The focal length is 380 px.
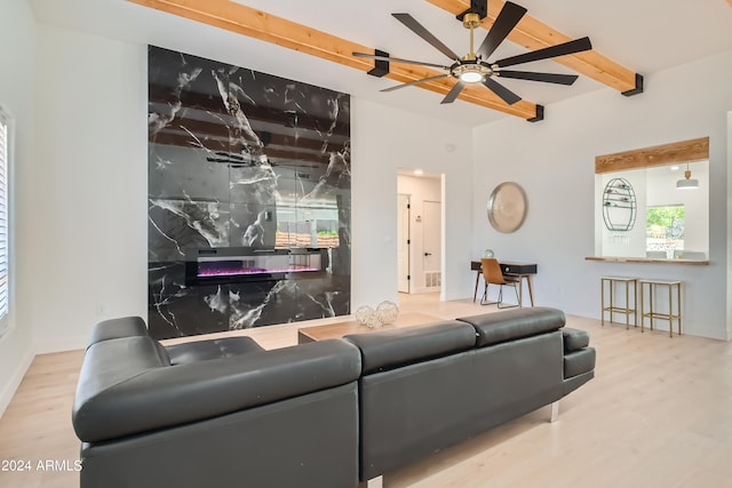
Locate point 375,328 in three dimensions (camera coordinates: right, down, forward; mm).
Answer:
(82, 715, 3201)

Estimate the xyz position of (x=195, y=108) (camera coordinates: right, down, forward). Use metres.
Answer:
(-2.01, -1.60, 4.46)

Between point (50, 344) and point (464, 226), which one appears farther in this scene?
point (464, 226)

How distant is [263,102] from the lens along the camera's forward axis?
4.92 m

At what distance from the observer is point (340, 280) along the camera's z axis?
18.4ft

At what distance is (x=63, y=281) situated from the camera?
388cm

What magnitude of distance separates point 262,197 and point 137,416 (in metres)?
4.05

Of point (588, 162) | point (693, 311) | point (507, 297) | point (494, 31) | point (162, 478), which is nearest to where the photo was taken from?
point (162, 478)

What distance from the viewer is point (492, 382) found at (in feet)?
6.36

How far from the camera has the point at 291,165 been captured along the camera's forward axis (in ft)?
16.9

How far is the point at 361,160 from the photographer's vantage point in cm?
594

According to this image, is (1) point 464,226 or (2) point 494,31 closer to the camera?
(2) point 494,31

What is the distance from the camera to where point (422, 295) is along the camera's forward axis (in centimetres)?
783

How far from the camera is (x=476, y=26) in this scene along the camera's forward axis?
334cm

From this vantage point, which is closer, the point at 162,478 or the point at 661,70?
the point at 162,478

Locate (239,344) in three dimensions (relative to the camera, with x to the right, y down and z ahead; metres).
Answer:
(-0.87, 0.69, 2.61)

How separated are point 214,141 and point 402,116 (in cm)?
315

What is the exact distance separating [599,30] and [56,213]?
228 inches

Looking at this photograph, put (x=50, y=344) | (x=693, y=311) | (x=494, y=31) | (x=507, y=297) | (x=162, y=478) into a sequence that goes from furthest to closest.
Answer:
1. (x=507, y=297)
2. (x=693, y=311)
3. (x=50, y=344)
4. (x=494, y=31)
5. (x=162, y=478)

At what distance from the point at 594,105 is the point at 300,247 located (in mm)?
4706

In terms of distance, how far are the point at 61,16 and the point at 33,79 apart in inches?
25.8

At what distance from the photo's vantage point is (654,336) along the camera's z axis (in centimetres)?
448

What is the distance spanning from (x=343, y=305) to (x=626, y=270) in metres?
3.95
